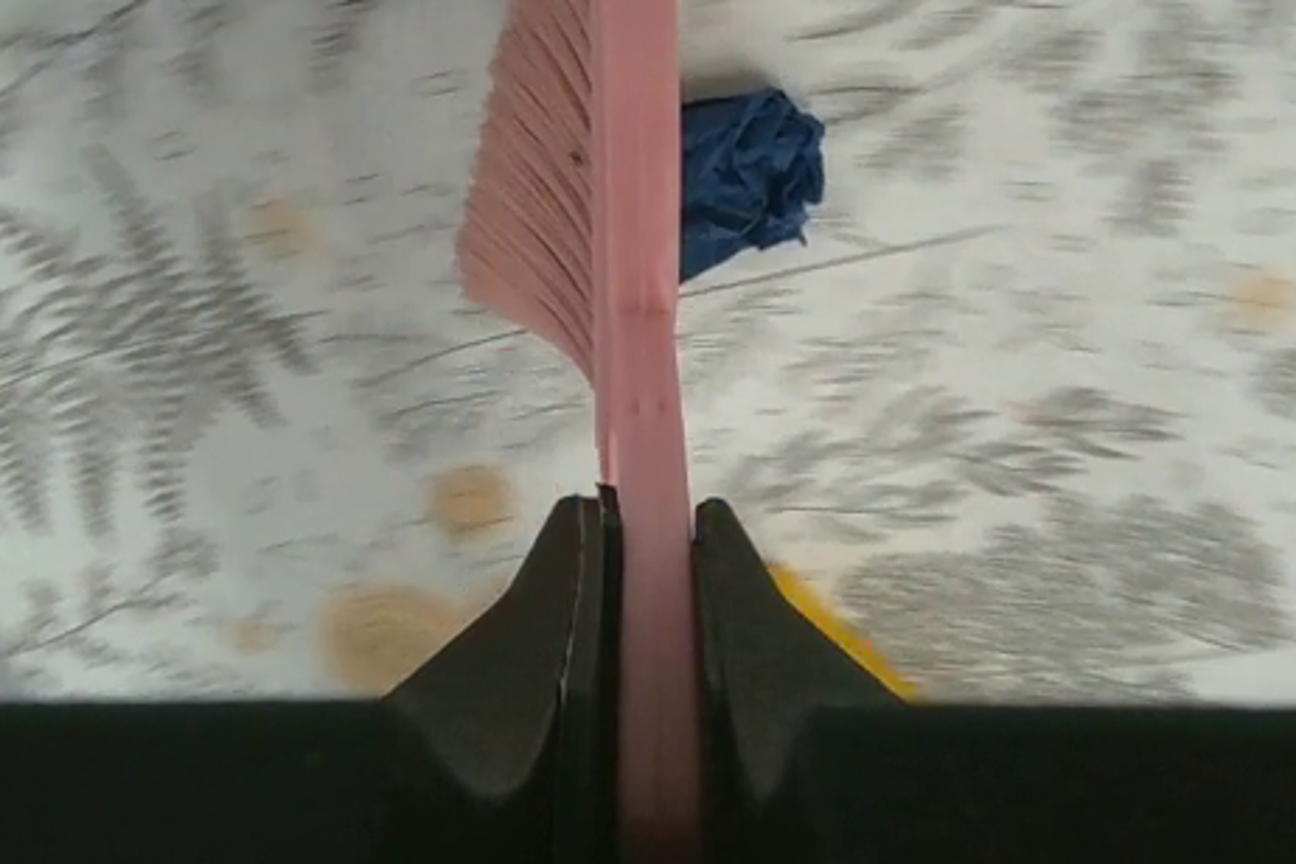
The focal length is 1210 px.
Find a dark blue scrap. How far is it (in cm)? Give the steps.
Position in the image: (756, 166)
Edges: (753, 93), (753, 248)
Apparent span = 248 − 93 = 155 px
Physical span ≈ 3.3 cm
Depth = focal length × physical span / apparent span = 1210 × 3.3 / 155 = 25.8 cm
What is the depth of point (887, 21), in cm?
24.4
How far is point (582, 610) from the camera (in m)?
0.10
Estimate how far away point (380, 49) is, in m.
0.26
